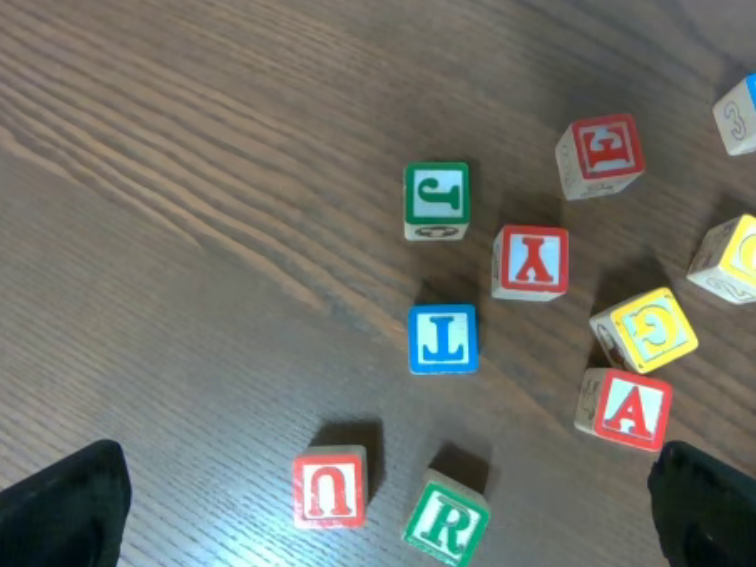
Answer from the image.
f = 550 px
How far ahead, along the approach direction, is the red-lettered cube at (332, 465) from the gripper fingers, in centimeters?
10.5 cm
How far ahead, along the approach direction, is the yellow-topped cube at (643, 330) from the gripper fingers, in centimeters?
13.5 cm
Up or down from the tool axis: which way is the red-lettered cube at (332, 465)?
down
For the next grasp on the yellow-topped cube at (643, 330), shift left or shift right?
right
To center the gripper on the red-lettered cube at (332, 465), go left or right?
left
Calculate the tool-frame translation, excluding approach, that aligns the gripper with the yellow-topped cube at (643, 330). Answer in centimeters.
right by 11.4 cm; down by 5.2 cm
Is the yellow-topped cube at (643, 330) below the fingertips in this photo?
no
